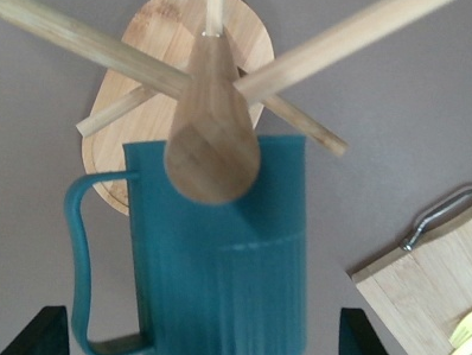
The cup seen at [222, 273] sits 2.3 cm from the gripper's fingertips.
